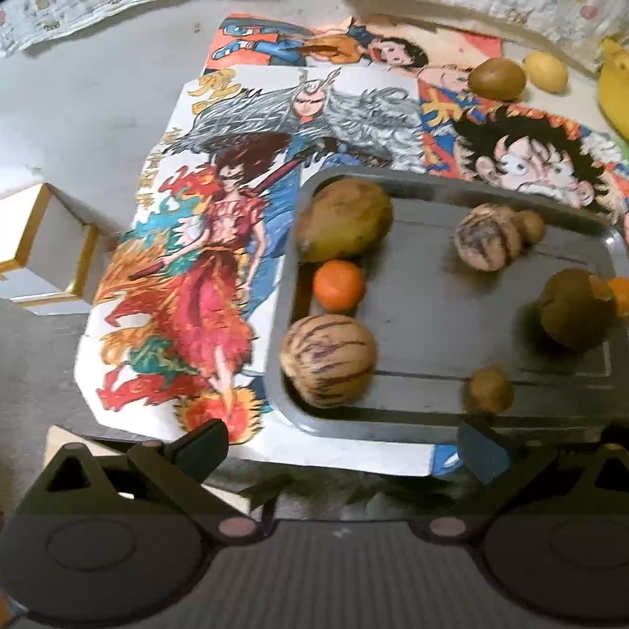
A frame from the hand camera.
If this photo were flipped horizontally, which side would the lemon be on, left or right?
Answer: left
Trimming the picture from its left side, which would disappear sooner: the lemon or the brown mango-like fruit at (347, 218)?
Answer: the brown mango-like fruit
Relative to the brown kiwi, is steering to the left a move toward or away from it?
Answer: away from
If this photo were placed immediately to the right of another photo, would the steel tray at (436, 426) be closer to the join than to this photo's outer edge?
Answer: no
Suppose the brown kiwi gets nudged to the right in the picture; would it end up more centred?
Answer: no
